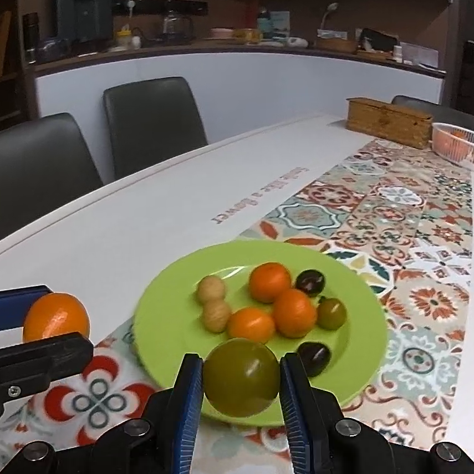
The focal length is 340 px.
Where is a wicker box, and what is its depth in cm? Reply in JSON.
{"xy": [403, 125], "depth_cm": 85.0}
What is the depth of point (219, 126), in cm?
147.5
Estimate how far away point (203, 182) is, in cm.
58.5
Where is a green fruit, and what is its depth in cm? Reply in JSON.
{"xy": [240, 373], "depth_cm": 10.9}
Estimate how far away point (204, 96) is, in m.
1.330
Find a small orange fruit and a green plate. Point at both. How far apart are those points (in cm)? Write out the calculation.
Small orange fruit: pixel (268, 280), depth ≈ 31.1 cm
Green plate: pixel (169, 330), depth ≈ 28.8 cm
Offset in the image plane ≈ 9.6 cm
Depth offset = 31.1 - 28.8 = 2.3 cm
Distance = √(offset in the image plane² + depth offset²) = √(9.6² + 2.3²) = 9.9 cm
